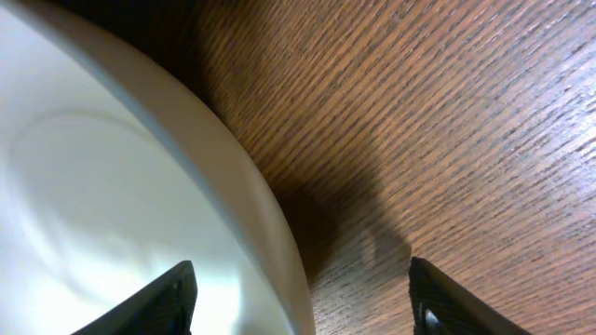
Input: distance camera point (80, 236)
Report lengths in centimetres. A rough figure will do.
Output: 14 cm
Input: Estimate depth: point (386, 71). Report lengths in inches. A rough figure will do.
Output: 3 in
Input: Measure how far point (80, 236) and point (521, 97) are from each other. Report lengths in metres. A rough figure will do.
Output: 0.18 m
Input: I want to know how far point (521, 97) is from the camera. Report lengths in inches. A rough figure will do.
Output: 3 in
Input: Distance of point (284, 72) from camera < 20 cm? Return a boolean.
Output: true
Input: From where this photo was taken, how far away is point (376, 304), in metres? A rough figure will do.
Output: 0.11 m
